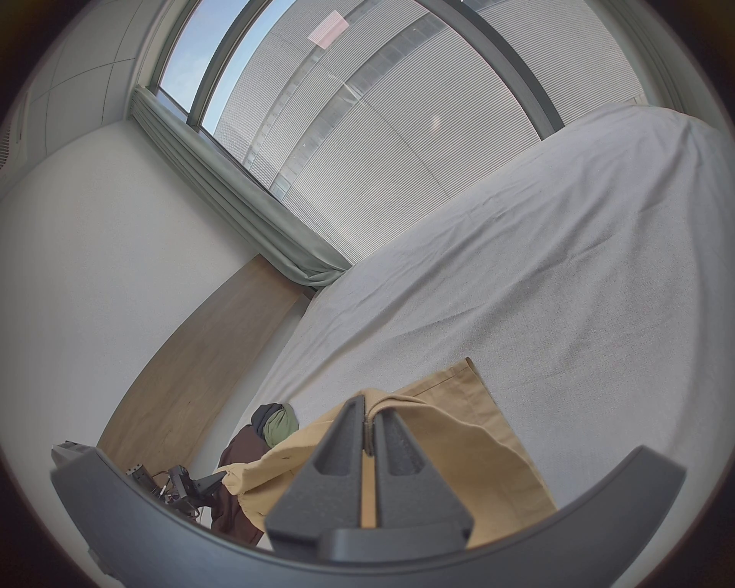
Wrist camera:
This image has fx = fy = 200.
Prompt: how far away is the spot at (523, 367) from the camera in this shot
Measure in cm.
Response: That's 17.7 centimeters.

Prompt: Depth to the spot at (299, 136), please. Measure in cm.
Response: 87.8 centimeters from the camera.

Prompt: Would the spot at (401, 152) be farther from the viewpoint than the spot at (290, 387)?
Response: yes

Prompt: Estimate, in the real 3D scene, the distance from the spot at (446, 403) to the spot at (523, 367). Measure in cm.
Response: They're about 9.9 centimeters apart.

